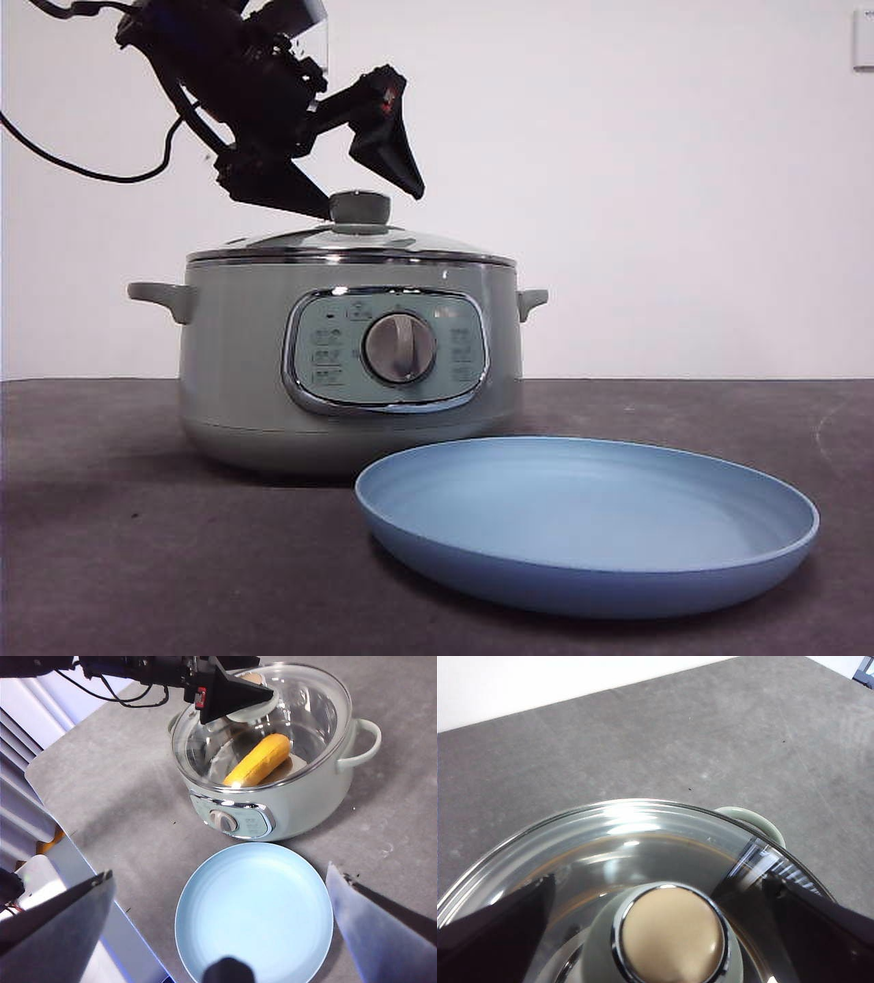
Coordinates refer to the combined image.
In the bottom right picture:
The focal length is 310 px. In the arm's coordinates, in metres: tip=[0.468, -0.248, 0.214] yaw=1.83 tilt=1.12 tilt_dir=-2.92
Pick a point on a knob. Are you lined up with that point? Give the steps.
Knob: pixel (672, 936)
Going straight down, the gripper lands at: (660, 882)
Error right in the picture ≈ 0.004 m
Error up in the picture ≈ -0.023 m
Picture right, in the arm's axes = (cos(yaw), sin(yaw)) = (cos(1.83), sin(1.83)) = (-0.256, 0.967)
Picture up, in the arm's axes = (-sin(yaw), cos(yaw)) = (-0.967, -0.256)
Move = error right × picture right + error up × picture up = 0.004 × (-0.256, 0.967) + (-0.023) × (-0.967, -0.256) = (0.021, 0.010) m
New position = tip + move = (0.468, -0.248) + (0.021, 0.010) = (0.489, -0.238) m
Distance to move = √(0.021² + 0.010²) = 0.023 m
Lined up (within 0.02 m)? 0.023 ≥ 0.02, so no
